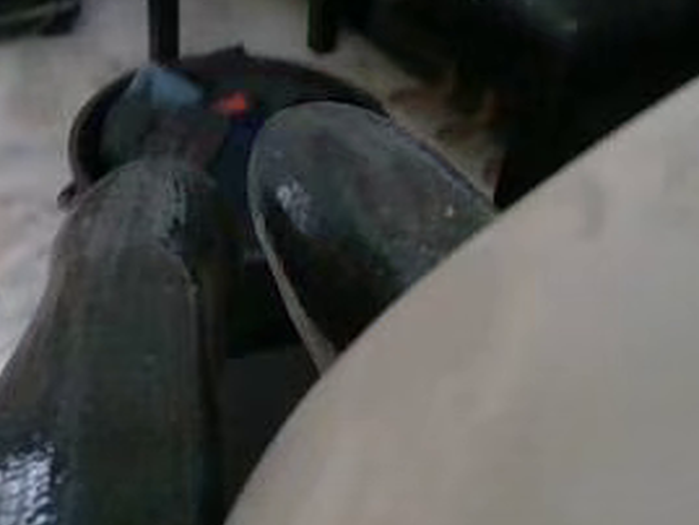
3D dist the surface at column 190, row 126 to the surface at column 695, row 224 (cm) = 84.8
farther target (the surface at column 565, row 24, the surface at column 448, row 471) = surface at column 565, row 24
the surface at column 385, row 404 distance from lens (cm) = 8.6
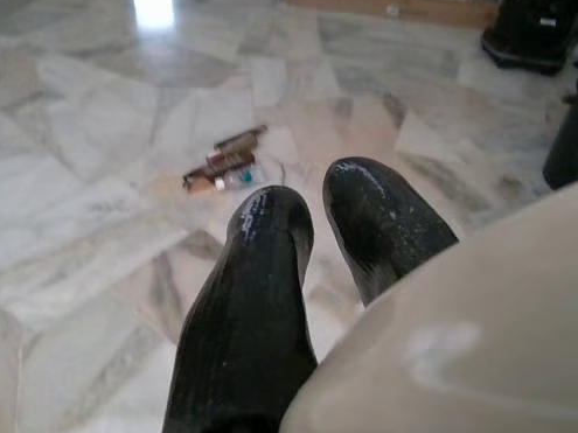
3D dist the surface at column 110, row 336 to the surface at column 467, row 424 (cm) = 93.7
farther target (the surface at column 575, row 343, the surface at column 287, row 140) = surface at column 287, row 140
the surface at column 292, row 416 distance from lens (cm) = 8.2
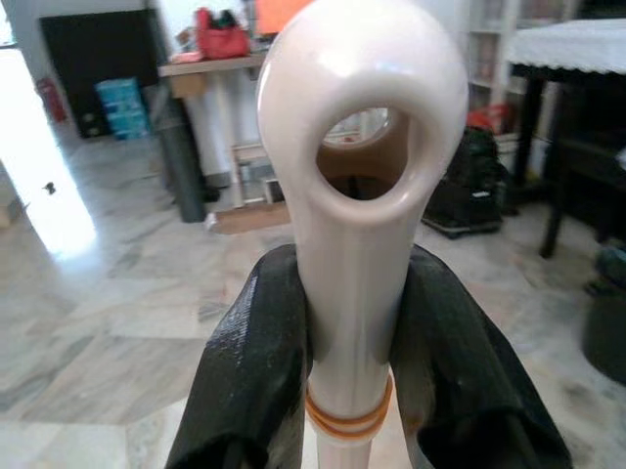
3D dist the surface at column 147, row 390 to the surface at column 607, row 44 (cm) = 162.1
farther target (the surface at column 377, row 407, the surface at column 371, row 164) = surface at column 377, row 407
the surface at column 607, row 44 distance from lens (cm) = 115.0
